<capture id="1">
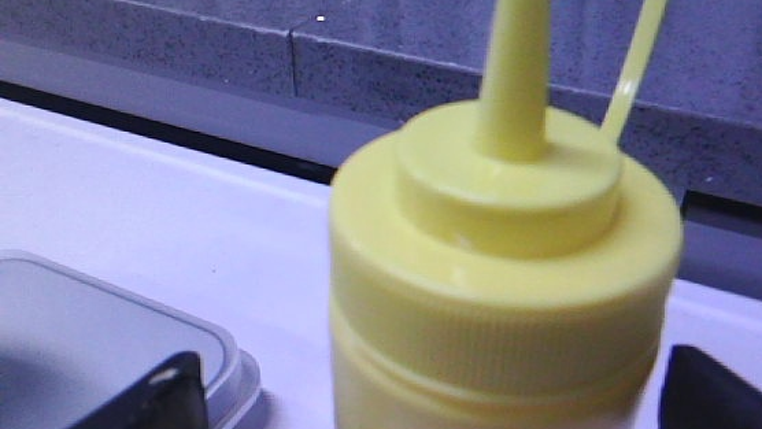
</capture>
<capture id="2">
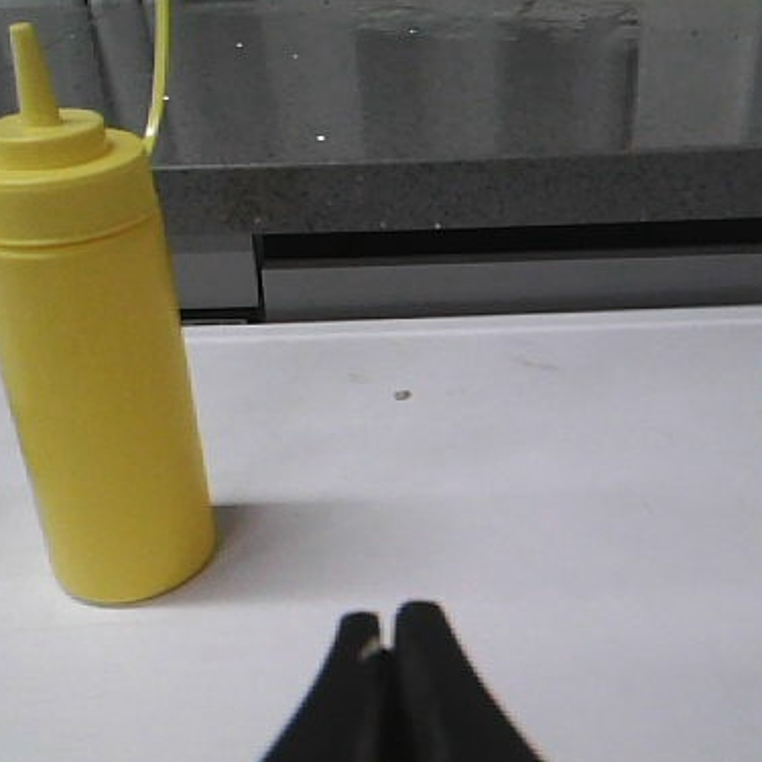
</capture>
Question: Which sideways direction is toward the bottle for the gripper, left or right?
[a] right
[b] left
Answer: b

